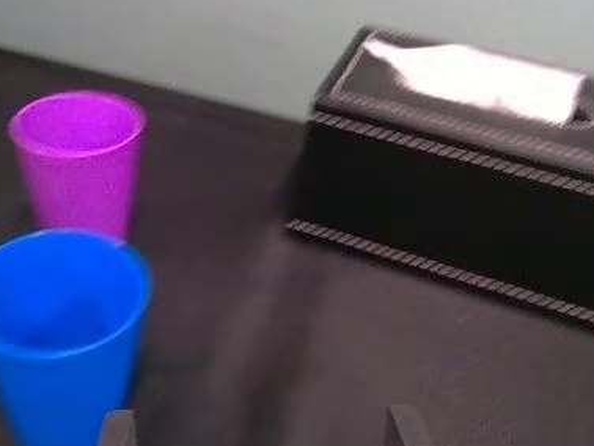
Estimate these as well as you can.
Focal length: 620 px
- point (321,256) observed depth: 377 millimeters
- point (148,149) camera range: 440 millimeters
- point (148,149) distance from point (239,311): 168 millimeters
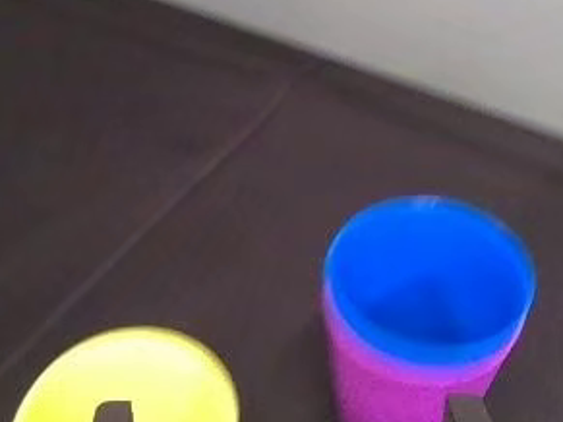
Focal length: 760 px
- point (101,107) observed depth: 460 millimeters
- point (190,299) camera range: 355 millimeters
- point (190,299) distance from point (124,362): 116 millimeters
